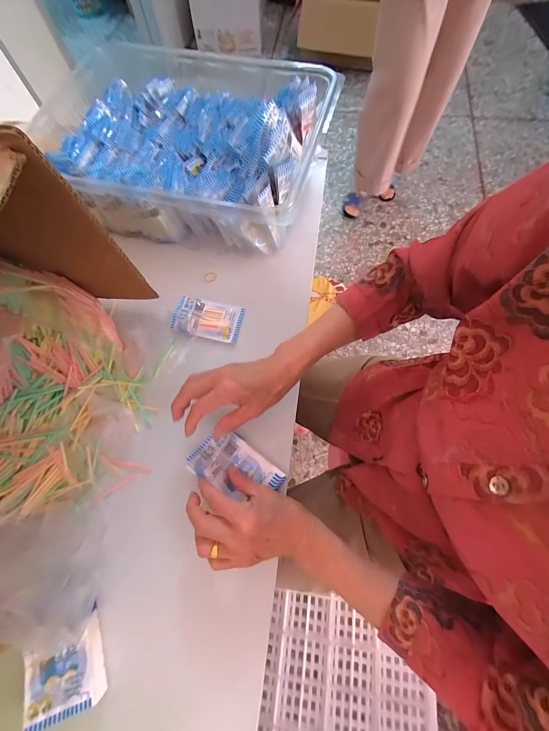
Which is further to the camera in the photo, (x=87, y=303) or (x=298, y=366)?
(x=87, y=303)

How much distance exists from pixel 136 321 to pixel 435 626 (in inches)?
21.57

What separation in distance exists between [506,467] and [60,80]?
1.59 meters

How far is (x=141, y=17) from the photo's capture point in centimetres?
170.4

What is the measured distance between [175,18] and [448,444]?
2.76m

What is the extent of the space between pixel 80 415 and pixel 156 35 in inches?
101.68

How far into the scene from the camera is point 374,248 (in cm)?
137.1

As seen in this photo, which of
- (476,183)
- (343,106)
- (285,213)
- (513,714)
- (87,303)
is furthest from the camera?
(343,106)

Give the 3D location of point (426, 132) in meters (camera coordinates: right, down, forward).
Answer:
(0.660, -1.013, 1.266)

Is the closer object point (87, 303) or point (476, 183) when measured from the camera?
point (87, 303)

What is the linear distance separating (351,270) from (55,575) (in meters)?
1.34

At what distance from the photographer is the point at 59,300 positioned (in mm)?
414

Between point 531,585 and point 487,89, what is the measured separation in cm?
289.0

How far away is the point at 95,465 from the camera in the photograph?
0.39 meters

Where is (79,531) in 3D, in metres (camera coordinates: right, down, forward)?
(-0.238, 0.203, 0.356)

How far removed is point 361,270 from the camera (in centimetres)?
130.6

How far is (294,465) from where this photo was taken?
39.31 inches

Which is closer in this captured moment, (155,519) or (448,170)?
(155,519)

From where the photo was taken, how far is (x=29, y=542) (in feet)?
1.09

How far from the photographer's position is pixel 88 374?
16.48 inches

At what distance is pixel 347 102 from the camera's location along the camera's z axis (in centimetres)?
217.4

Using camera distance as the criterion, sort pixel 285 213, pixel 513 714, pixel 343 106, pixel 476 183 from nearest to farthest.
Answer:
1. pixel 513 714
2. pixel 285 213
3. pixel 476 183
4. pixel 343 106

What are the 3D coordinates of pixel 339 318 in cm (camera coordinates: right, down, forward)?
(7.9, -5.7, 35.5)
